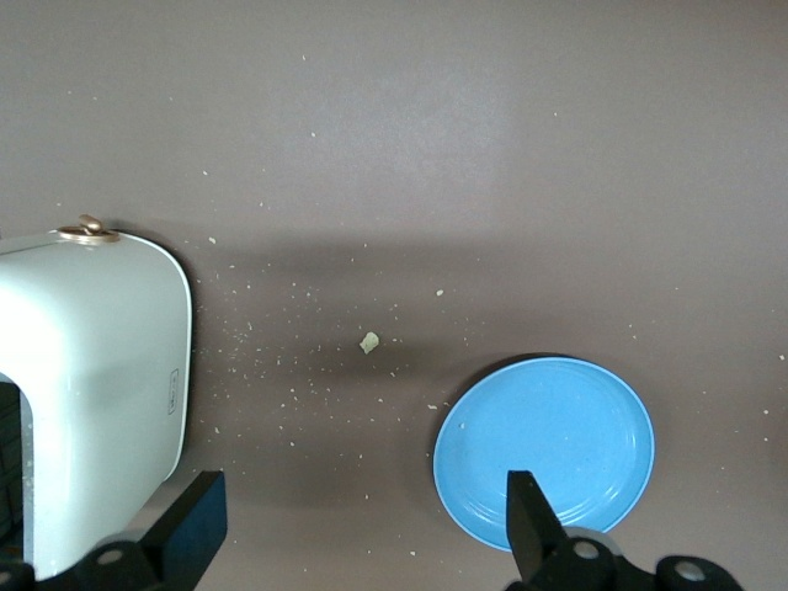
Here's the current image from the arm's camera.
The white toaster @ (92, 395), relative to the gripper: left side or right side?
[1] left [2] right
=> 1
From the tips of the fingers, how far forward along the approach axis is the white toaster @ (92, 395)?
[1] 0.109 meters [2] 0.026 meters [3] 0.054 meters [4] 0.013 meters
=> 1
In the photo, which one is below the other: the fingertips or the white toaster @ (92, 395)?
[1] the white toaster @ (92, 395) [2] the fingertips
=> 2
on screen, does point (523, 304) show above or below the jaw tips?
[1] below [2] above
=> 2
